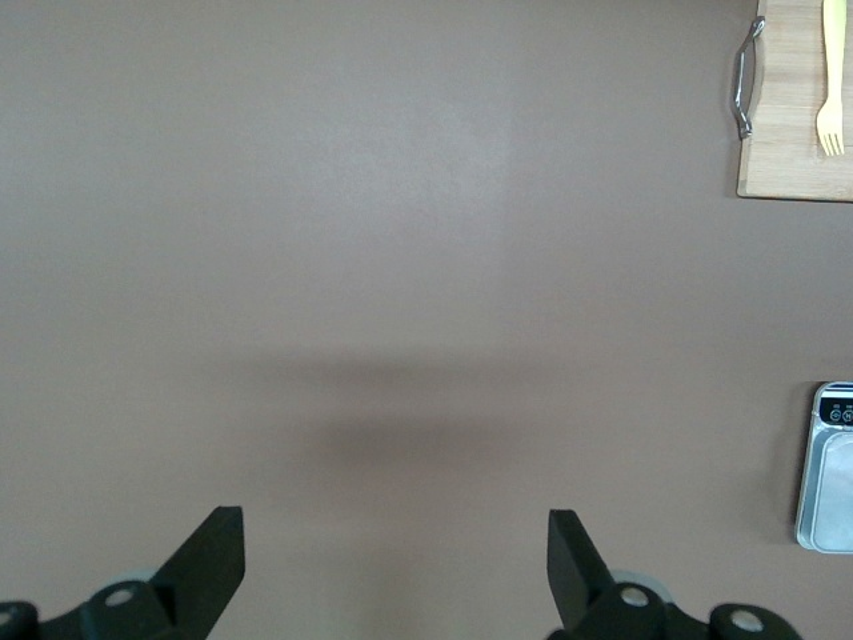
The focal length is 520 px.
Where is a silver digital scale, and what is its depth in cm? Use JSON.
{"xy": [824, 514], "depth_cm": 58.3}
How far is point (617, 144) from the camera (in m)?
0.546
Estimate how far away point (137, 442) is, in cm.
57.8
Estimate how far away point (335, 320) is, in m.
0.565
